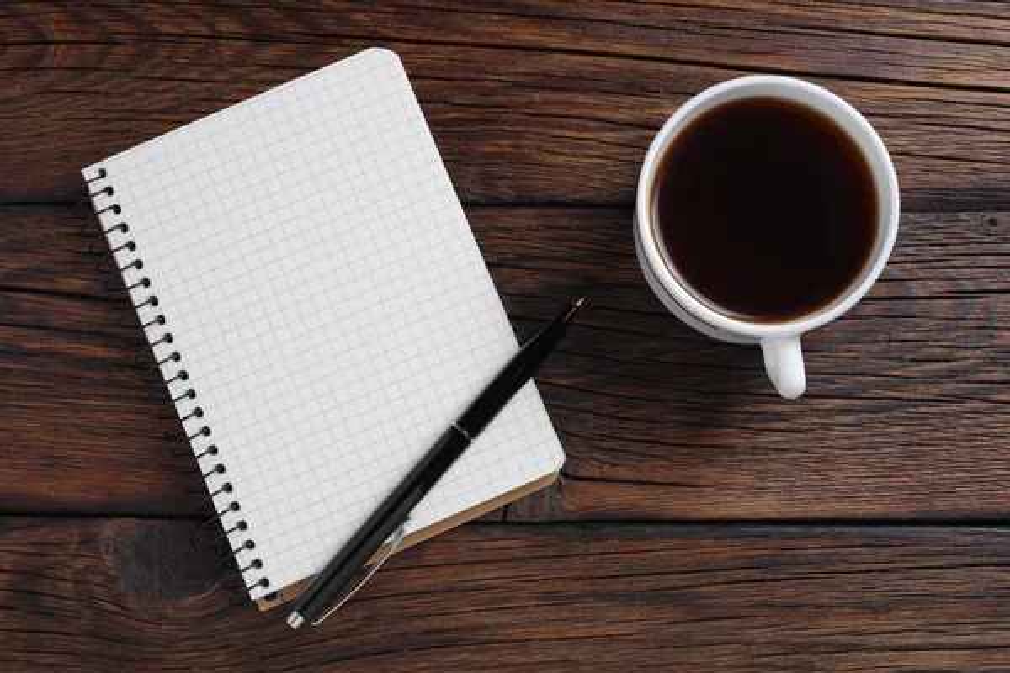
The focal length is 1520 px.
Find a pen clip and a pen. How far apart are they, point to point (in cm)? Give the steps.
Pen clip: at (371, 571), depth ≈ 48.8 cm
Pen: at (426, 471), depth ≈ 47.6 cm
Difference in the image plane ≈ 3.8 cm
Depth difference = 48.8 - 47.6 = 1.2 cm
Straight-line distance = √(difference in the image plane² + depth difference²) = √(3.8² + 1.2²) = 4.0 cm
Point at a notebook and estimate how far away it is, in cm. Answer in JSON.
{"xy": [315, 312], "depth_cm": 48.5}
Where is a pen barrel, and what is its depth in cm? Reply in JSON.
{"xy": [381, 524], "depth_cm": 47.5}
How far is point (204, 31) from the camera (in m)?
0.498
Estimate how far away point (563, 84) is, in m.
0.498
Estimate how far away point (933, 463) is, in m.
0.503
